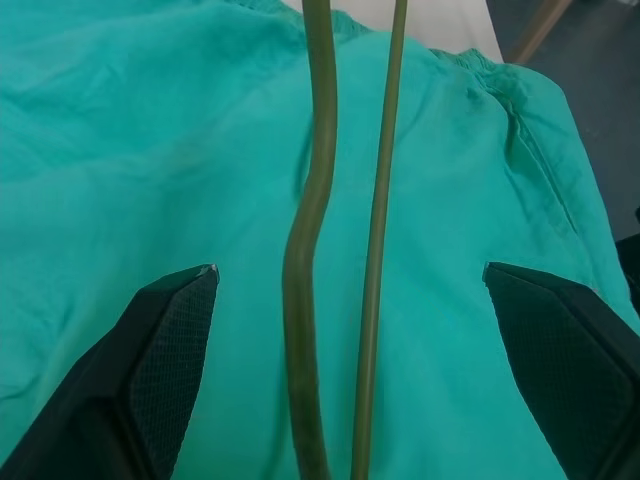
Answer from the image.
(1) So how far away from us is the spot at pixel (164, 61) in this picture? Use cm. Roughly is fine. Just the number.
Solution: 20
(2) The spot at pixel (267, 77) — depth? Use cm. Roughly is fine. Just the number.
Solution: 21
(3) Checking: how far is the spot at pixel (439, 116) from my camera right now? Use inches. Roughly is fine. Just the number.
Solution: 9
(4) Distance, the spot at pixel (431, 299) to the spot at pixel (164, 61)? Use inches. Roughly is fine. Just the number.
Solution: 7
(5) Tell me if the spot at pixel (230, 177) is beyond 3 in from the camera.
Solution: Yes.
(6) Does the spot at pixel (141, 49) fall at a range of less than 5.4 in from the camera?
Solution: No.
